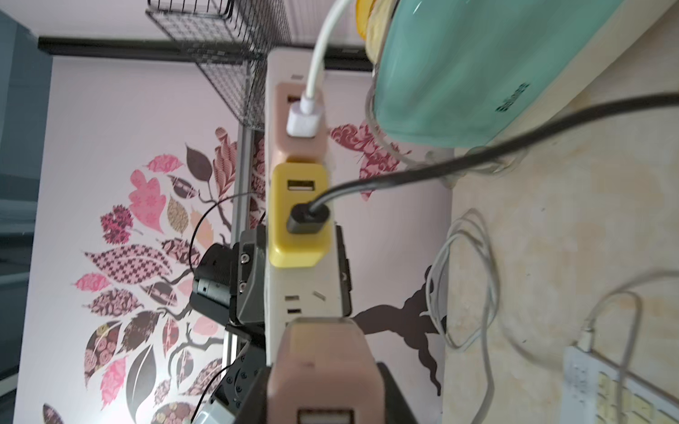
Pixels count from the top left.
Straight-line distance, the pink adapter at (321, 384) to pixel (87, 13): 0.807 m.
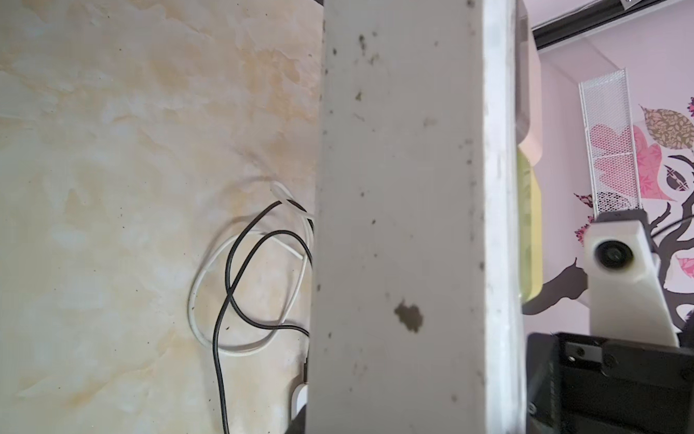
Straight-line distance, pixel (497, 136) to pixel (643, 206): 0.738 m.
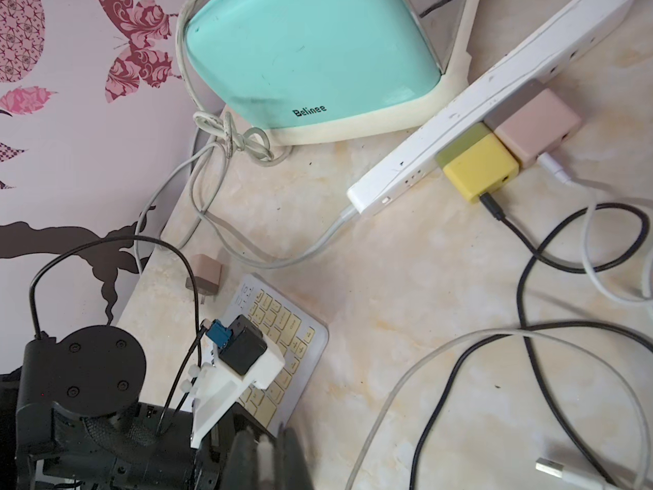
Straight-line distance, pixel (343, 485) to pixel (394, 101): 0.323 m.
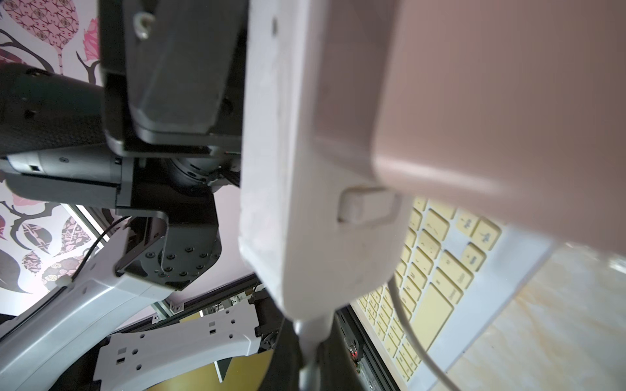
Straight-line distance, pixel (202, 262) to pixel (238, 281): 0.642 m.
